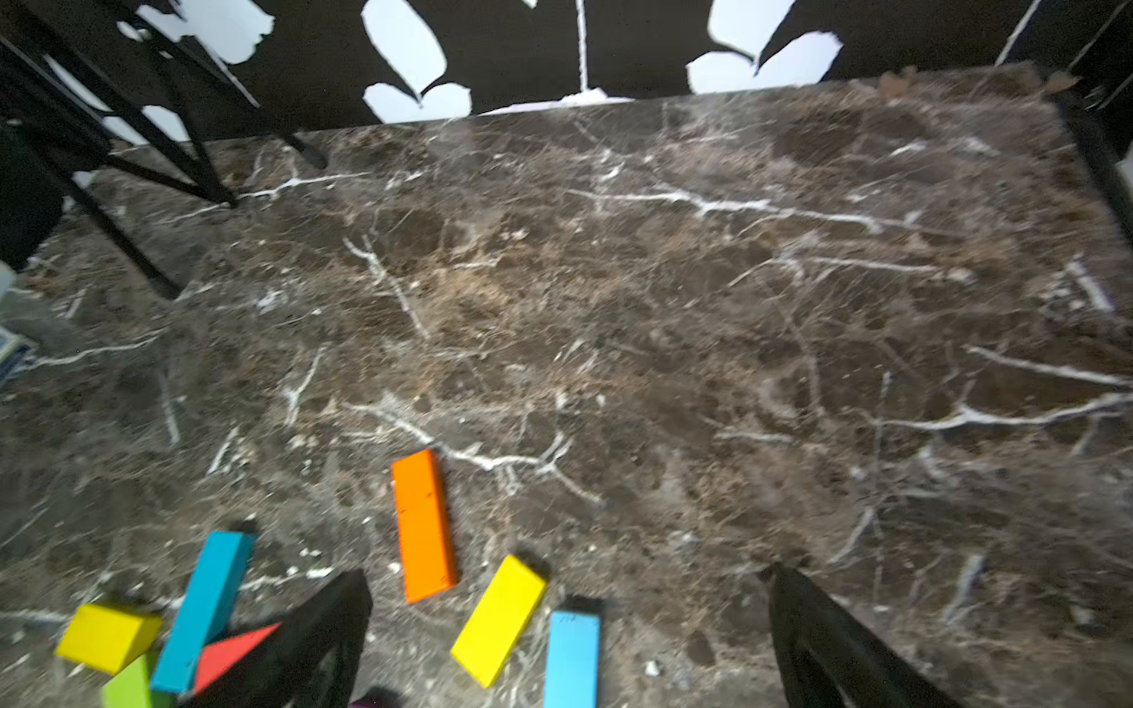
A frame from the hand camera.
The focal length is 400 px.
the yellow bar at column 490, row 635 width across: 3.1 centimetres
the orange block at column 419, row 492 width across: 3.4 centimetres
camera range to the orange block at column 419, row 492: 28.0 centimetres
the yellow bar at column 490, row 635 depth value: 23.7 centimetres
